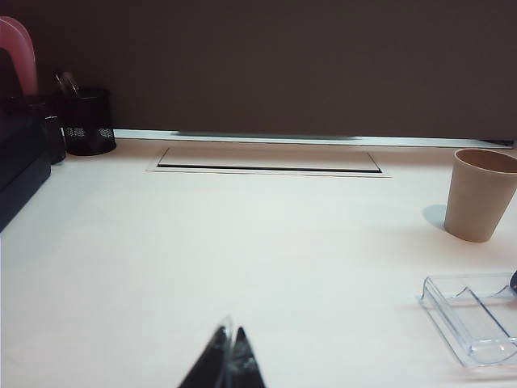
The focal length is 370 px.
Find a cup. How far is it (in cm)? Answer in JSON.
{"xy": [481, 194], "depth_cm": 39.2}
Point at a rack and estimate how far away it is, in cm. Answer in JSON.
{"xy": [472, 318], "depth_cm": 31.6}
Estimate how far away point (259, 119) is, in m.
0.68
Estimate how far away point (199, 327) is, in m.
0.30
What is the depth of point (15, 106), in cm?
52.9
